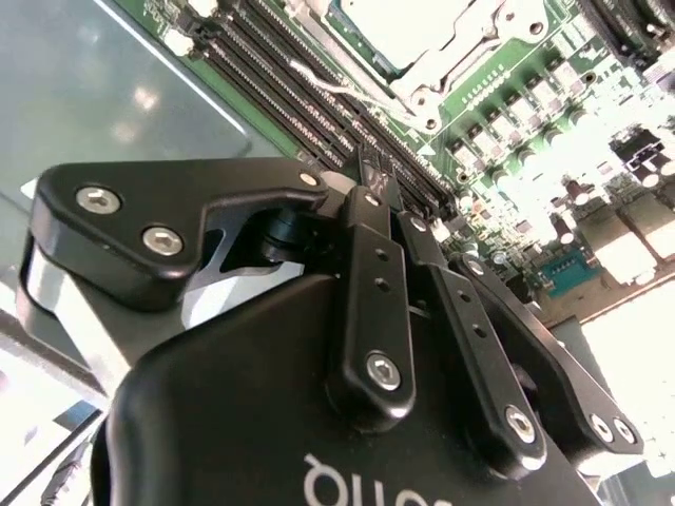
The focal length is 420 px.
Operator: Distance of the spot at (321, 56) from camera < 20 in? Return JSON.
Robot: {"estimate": true}
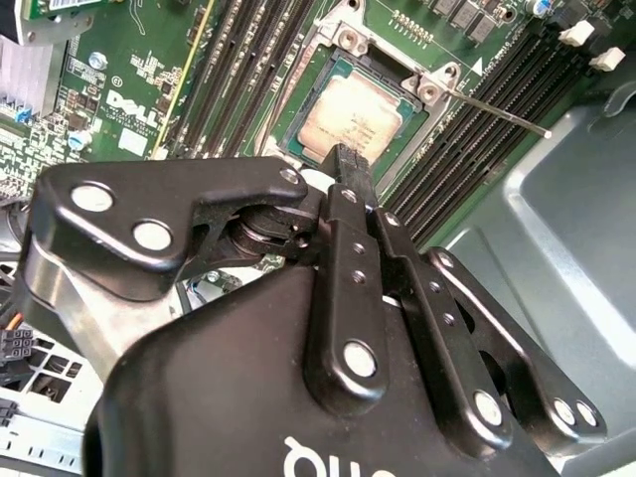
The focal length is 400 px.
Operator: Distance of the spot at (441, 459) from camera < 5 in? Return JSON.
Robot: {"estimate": true}
